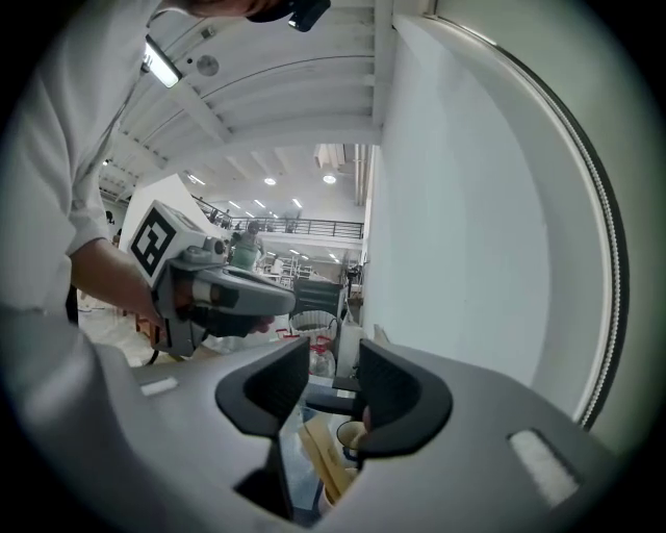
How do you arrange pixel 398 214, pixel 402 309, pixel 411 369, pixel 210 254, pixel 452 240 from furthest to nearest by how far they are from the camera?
pixel 398 214 > pixel 402 309 > pixel 452 240 > pixel 210 254 > pixel 411 369

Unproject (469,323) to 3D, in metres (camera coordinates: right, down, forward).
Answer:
(0.165, 0.075, 0.152)

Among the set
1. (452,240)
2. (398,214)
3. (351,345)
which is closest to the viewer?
(452,240)

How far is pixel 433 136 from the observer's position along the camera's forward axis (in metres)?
0.283

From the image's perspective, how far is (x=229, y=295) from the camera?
0.408 ft

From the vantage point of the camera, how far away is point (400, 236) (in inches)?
24.21

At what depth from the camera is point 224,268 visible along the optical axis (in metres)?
0.169

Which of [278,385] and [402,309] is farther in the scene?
[402,309]

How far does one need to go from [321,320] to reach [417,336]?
1.293 meters

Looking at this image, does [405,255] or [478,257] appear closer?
[478,257]

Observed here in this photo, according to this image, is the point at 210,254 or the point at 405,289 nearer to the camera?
the point at 210,254

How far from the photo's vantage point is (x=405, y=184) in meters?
0.568

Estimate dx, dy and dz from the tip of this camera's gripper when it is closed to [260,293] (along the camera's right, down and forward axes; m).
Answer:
(-0.065, -0.024, 0.032)

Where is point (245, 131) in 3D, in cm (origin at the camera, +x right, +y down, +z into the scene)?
(-118.2, -169.5, 149.3)

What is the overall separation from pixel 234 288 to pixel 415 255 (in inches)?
17.02

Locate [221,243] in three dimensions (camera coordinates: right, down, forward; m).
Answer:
(-0.145, -0.025, 0.170)

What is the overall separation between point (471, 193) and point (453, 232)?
0.251 feet

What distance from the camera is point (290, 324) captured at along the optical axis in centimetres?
131.9

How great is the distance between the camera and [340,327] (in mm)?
1371

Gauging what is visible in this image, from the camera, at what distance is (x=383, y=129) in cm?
124.2

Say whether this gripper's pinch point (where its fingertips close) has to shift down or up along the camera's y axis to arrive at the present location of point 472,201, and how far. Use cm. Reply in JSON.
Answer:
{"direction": "up", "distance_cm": 13.7}

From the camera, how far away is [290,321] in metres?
1.356

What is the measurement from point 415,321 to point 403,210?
1.448 ft

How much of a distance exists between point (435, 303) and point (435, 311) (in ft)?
0.052

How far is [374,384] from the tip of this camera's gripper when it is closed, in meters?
0.046

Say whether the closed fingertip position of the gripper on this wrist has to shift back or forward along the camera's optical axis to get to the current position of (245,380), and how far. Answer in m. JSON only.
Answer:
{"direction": "back", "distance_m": 0.056}

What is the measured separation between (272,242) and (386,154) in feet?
19.504
